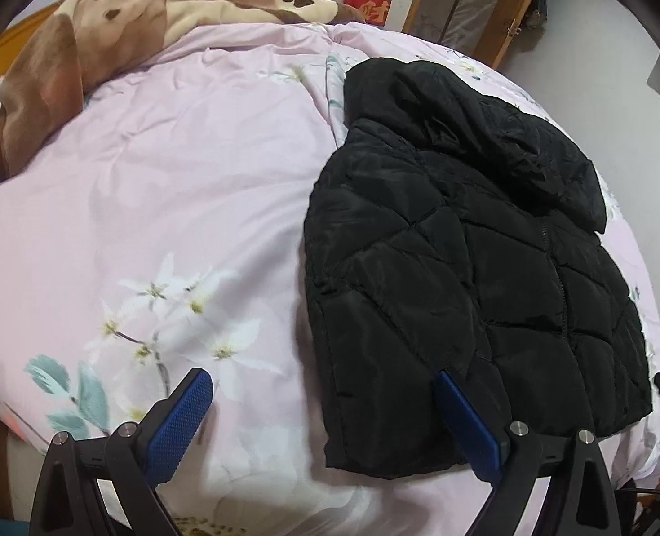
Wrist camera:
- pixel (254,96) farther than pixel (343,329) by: 21.2 cm
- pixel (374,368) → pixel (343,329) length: 2.3 cm
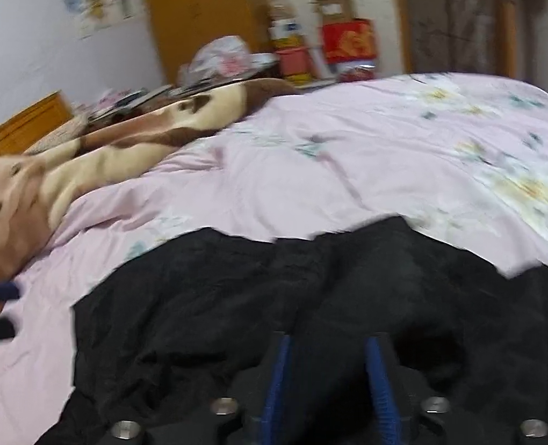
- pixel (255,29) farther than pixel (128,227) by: 138.4 cm
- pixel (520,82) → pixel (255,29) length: 181.2 cm
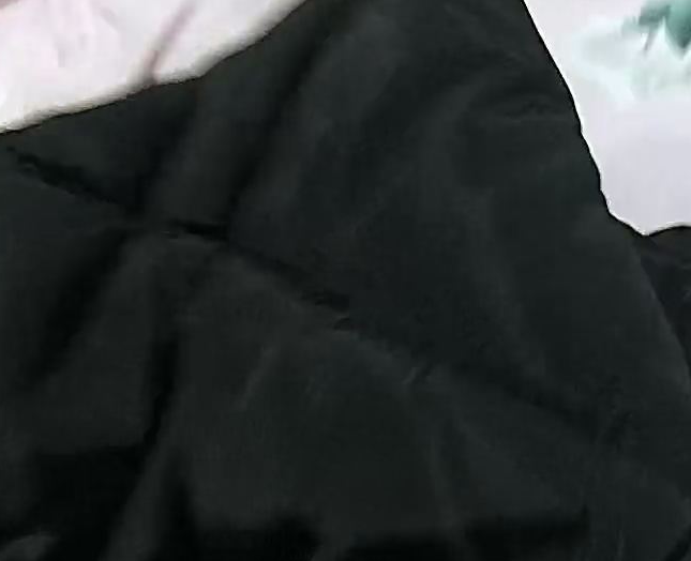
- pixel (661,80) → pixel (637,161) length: 3.2 cm
